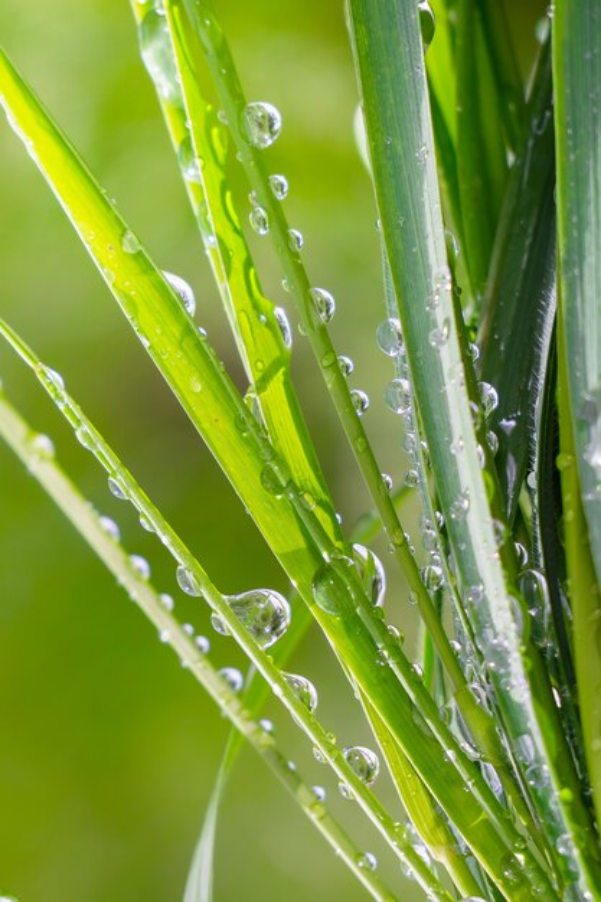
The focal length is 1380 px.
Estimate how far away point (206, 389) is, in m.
0.08
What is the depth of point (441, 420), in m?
0.08
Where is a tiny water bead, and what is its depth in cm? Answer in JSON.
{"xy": [371, 574], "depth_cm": 9.0}
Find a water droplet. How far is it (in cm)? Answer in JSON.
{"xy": [159, 54], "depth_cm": 9.2}
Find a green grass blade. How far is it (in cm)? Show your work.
Position in the image: (522, 294)
Opposite edges: (509, 519), (548, 48)
Apparent size = √((548 − 509)² + (519 − 48)²) = 473 px
Physical size ≈ 3.3 cm
Depth = focal length × physical size / apparent size = 1380 × 3.3 / 473 = 9.6 cm
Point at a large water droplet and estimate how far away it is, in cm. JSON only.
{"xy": [261, 614], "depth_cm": 9.1}
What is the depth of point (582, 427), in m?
0.08
